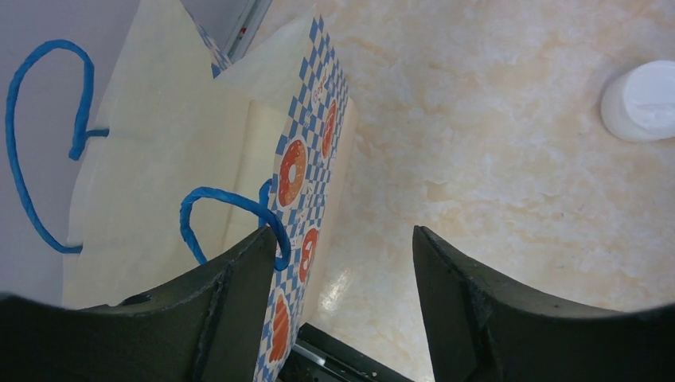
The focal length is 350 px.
Where along the depth axis is the surface at (446,302), counting from the camera?
(a) 28.9 cm
(b) 9.8 cm
(c) 16.8 cm
b
Which lies at the greater depth: the surface at (589,367) or the surface at (567,91)?
(a) the surface at (589,367)
(b) the surface at (567,91)
b
What depth would a depth sensor at the camera report for the surface at (371,270)?
(a) 12.3 cm
(b) 91.8 cm
(c) 24.0 cm
(d) 46.9 cm
d
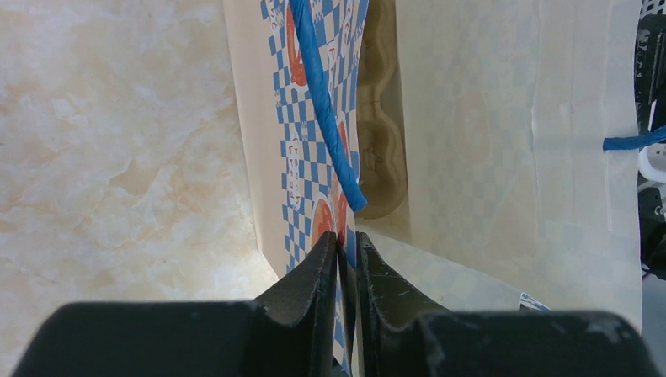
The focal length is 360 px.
Where along the depth axis is the surface at (12,183), counting from the camera?
(a) 17.9 cm
(b) 10.3 cm
(c) 31.0 cm
(d) 53.6 cm
c
Which lies at the greater depth: the surface at (651,369) or the surface at (151,259)?
(a) the surface at (651,369)
(b) the surface at (151,259)
b
What depth would a depth sensor at the camera report for the surface at (24,184)?
(a) 17.0 cm
(b) 31.2 cm
b
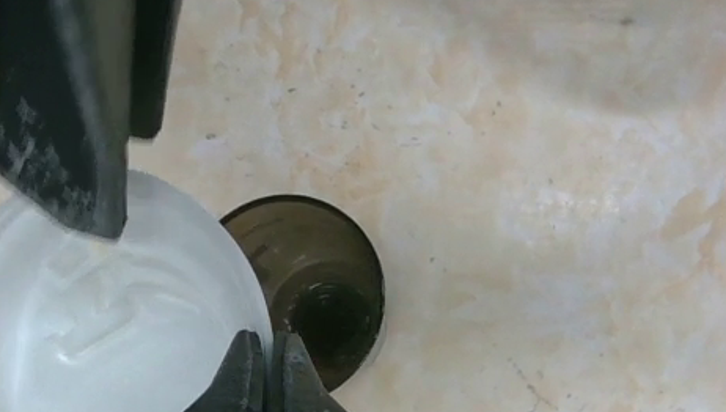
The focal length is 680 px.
Where along the depth axis is the surface at (205,96), counting from the camera?
(a) 10.7 cm
(b) 42.1 cm
(c) 21.2 cm
(d) 5.4 cm
b
Which lies at the greater depth: the surface at (437,150) or the surface at (176,316)?
(a) the surface at (437,150)
(b) the surface at (176,316)
a
What depth would a depth sensor at the camera report for the surface at (239,3)?
(a) 74.2 cm
(b) 25.4 cm
(c) 43.4 cm
(d) 14.9 cm
c
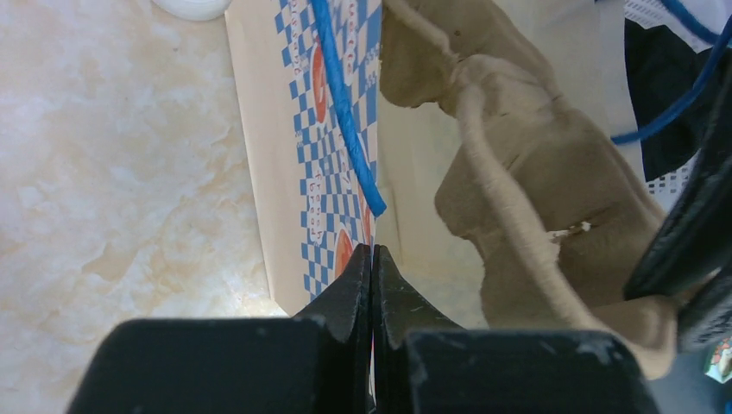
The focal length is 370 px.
Where along the depth axis is the surface at (520,118), counting from the camera?
(a) 4.7 cm
(b) 8.8 cm
(c) 2.6 cm
(d) 16.2 cm
d
Which lies at the greater depth: the surface at (566,129) or the surface at (170,187)?
(a) the surface at (566,129)
(b) the surface at (170,187)
b
What depth would a depth sensor at the camera report for the surface at (678,266)?
(a) 24.8 cm
(b) 11.4 cm
b
